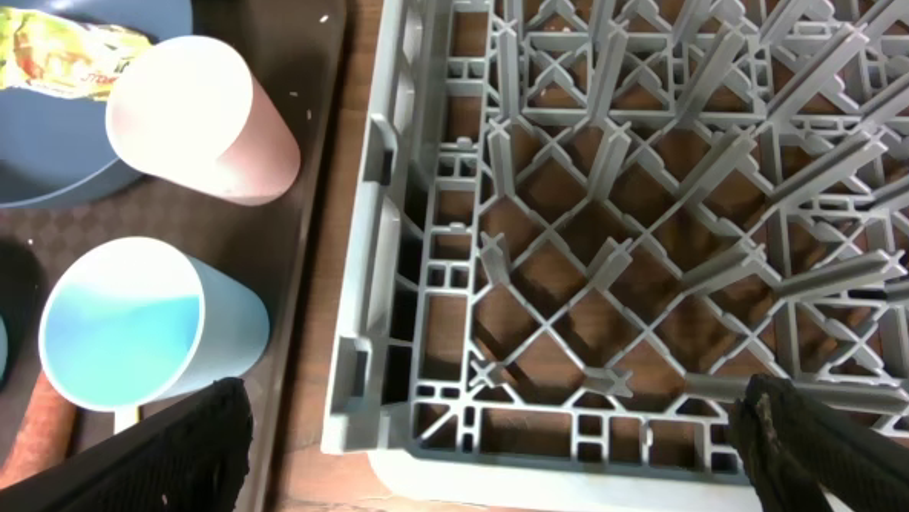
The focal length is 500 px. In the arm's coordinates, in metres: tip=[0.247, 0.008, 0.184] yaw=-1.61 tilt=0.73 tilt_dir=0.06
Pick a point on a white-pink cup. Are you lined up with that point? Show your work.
White-pink cup: pixel (195, 126)
Going straight down, the gripper lands at: (514, 399)
Error right in the image ≈ -0.171 m
Error up in the image ≈ 0.139 m
Image right, in the arm's axes = (cos(yaw), sin(yaw)) = (cos(-1.61), sin(-1.61)) = (-0.039, -0.999)
Image up, in the arm's axes = (-sin(yaw), cos(yaw)) = (0.999, -0.039)
Move = error right × image right + error up × image up = -0.171 × (-0.039, -0.999) + 0.139 × (0.999, -0.039) = (0.146, 0.165) m
New position = tip + move = (0.247, 0.008) + (0.146, 0.165) = (0.393, 0.173) m
Length of the move = √(0.146² + 0.165²) = 0.220 m
Lined up (within 0.02 m)? 0.220 ≥ 0.02, so no
